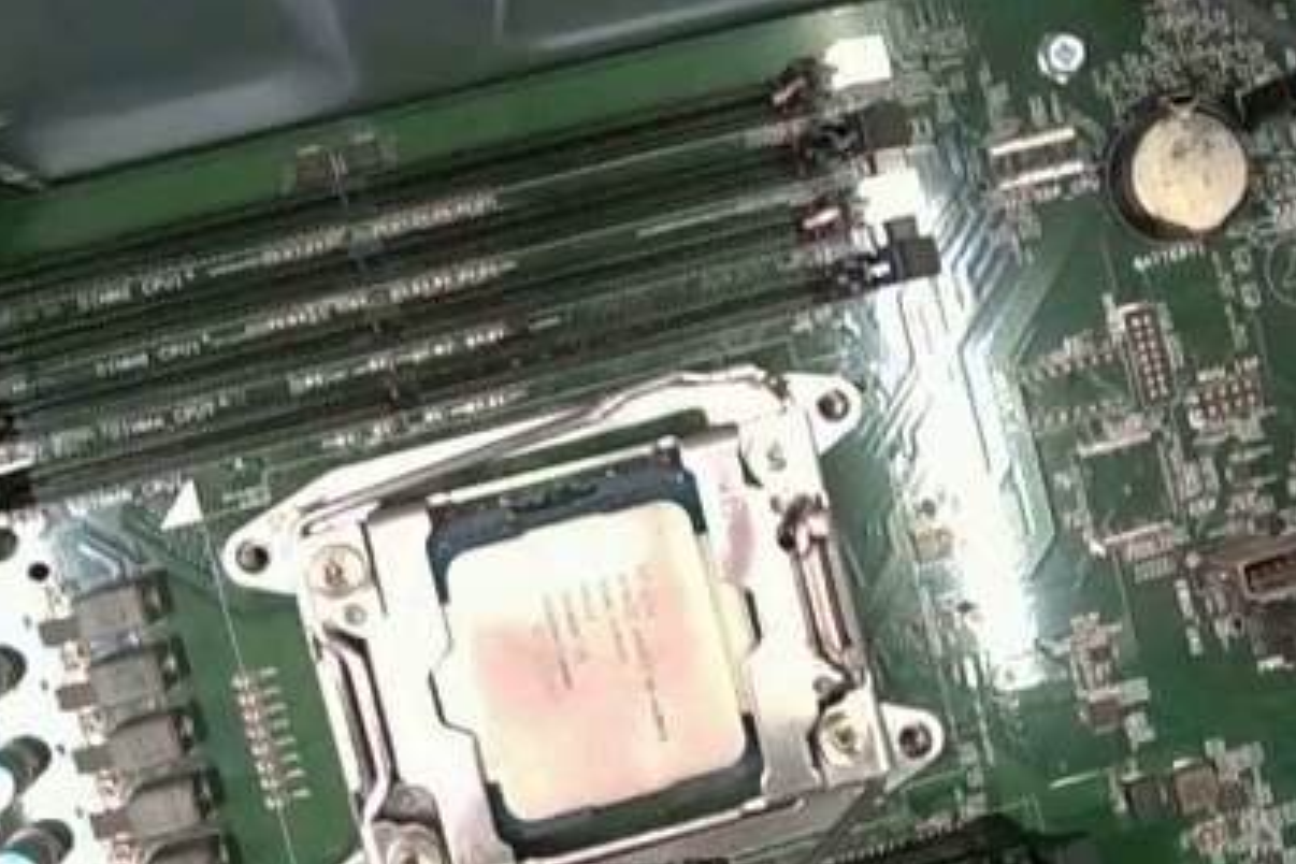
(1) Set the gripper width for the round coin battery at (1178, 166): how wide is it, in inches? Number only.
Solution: 0.9
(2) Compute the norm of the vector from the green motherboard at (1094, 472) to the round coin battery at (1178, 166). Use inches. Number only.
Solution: 2.0
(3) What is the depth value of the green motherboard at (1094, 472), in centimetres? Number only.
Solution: 21.1
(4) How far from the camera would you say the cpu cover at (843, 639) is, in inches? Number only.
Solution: 7.9
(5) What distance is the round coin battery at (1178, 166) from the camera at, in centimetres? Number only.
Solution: 20.7
